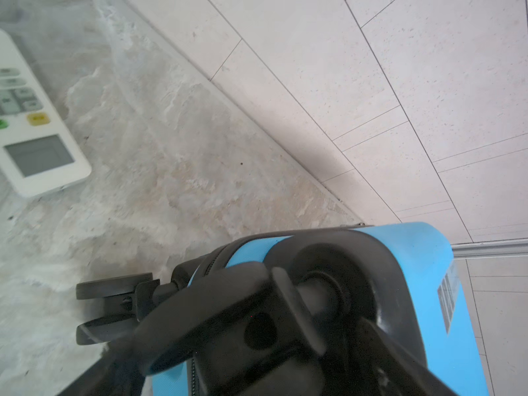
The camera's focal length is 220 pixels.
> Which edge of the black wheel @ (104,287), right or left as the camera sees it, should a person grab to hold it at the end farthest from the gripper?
left
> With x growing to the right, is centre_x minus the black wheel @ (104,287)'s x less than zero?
no
